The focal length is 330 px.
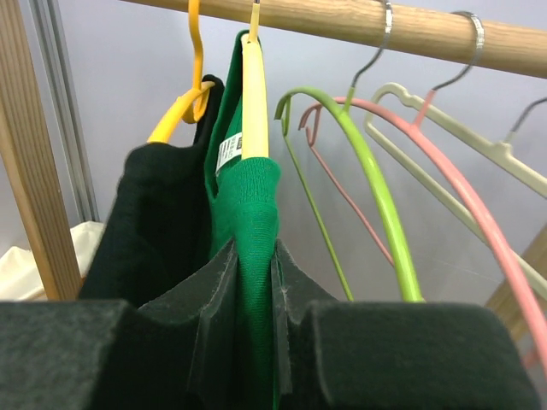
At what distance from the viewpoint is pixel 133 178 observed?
184mm

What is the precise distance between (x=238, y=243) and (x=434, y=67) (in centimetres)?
40.8

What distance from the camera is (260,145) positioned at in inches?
5.57

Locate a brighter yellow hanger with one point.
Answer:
(183, 103)

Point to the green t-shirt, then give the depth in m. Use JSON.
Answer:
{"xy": [249, 196], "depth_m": 0.127}

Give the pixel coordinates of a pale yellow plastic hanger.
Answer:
(255, 94)

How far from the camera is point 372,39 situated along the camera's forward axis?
8.80 inches

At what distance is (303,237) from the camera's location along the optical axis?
61.8 cm

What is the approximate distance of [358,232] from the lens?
0.568 m

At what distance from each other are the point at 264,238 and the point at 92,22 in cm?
62.6

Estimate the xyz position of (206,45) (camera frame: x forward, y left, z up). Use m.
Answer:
(0.511, 0.100, 0.243)

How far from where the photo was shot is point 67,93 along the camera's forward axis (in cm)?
64.3

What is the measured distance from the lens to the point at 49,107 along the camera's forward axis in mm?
640

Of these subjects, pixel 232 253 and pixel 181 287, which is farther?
pixel 232 253

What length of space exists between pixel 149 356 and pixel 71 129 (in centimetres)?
77.4

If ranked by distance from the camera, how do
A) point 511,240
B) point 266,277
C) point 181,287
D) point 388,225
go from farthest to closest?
point 511,240 → point 388,225 → point 266,277 → point 181,287

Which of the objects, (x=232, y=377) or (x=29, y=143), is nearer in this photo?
(x=232, y=377)

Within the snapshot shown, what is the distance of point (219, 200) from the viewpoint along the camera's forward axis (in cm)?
15.5

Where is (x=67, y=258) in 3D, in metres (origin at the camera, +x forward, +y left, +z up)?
(0.415, 0.257, -0.070)

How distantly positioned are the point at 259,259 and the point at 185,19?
503mm
